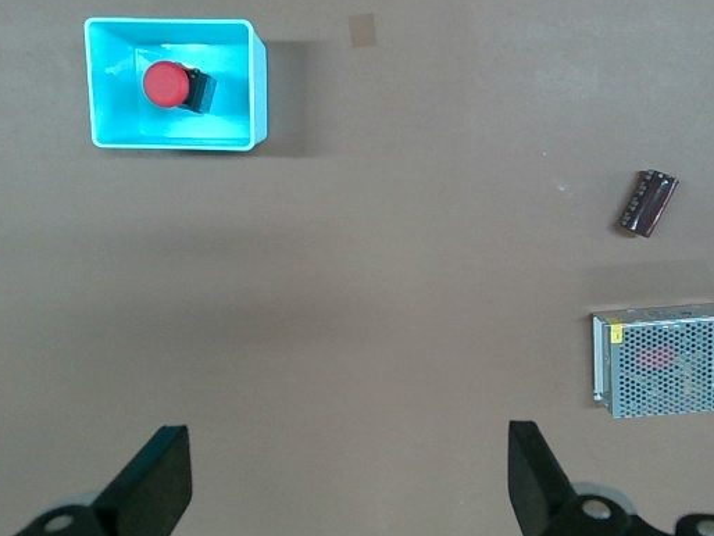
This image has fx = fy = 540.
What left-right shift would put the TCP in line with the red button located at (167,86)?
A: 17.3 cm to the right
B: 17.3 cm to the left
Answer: B: 17.3 cm to the left
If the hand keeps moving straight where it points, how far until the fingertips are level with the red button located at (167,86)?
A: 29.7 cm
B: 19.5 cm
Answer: A: 29.7 cm
